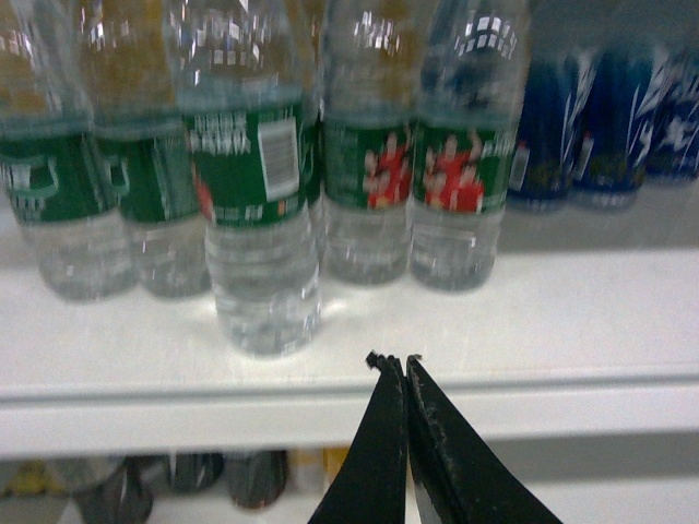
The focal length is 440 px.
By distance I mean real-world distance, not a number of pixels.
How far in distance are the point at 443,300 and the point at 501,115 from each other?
12.5 centimetres

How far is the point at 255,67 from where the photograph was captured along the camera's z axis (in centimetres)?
17.8

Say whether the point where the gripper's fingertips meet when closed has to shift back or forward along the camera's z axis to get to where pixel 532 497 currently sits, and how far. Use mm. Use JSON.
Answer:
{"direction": "back", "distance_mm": 39}

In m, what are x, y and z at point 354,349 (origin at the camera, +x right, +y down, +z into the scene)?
(-0.002, 0.046, 0.261)

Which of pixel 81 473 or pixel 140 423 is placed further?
pixel 81 473

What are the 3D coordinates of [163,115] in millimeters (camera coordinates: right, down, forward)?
(-108, -88, 241)

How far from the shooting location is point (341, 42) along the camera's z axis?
237 mm

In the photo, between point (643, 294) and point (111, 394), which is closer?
point (111, 394)

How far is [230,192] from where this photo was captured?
19.4 cm

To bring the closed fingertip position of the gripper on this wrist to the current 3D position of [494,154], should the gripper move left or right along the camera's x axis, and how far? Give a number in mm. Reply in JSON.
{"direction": "right", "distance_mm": 71}

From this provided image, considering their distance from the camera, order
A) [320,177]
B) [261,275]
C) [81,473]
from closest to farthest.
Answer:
[261,275] → [320,177] → [81,473]

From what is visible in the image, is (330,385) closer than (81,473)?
Yes

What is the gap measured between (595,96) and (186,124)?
1.194 ft

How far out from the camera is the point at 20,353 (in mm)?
261

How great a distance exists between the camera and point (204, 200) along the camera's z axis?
0.202 meters

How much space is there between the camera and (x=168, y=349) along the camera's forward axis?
262 millimetres

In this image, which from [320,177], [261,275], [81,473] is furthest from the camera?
[81,473]

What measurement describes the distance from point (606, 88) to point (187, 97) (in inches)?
14.30

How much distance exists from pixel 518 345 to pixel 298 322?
133mm

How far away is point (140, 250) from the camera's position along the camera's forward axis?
0.926 feet

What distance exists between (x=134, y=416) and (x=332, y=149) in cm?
18.9

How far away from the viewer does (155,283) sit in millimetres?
298

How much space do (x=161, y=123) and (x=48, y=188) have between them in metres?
0.082

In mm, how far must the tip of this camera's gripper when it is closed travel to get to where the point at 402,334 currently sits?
174

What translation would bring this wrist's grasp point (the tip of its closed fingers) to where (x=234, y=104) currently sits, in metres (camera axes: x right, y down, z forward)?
(-0.059, -0.092, 0.076)

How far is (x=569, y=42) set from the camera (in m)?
0.350

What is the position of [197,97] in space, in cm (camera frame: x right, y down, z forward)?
(-6.5, -7.1, 17.6)
